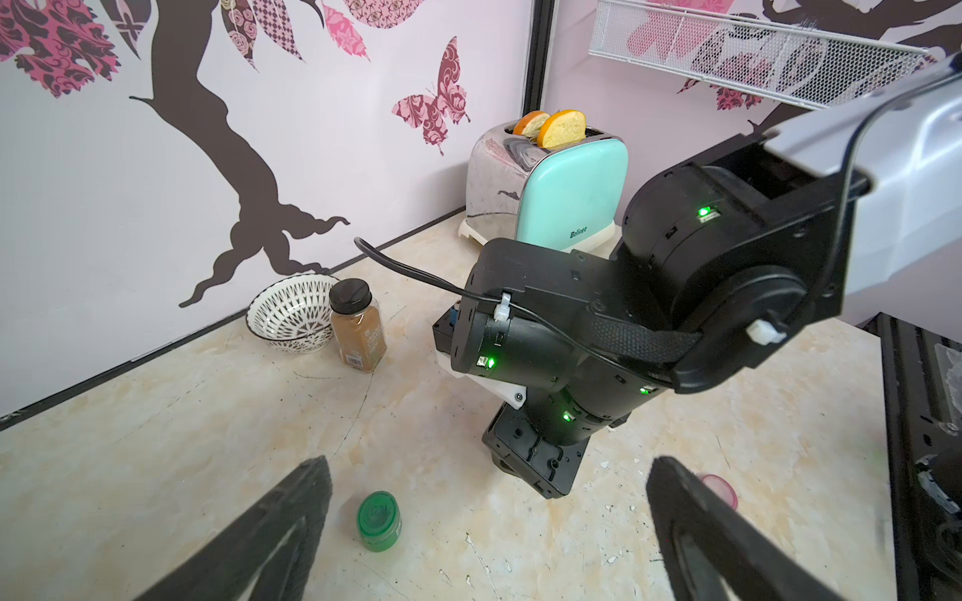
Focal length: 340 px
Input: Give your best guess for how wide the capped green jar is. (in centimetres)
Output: Approximately 3.4 cm.
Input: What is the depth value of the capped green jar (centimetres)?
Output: Looks like 27.5 cm.
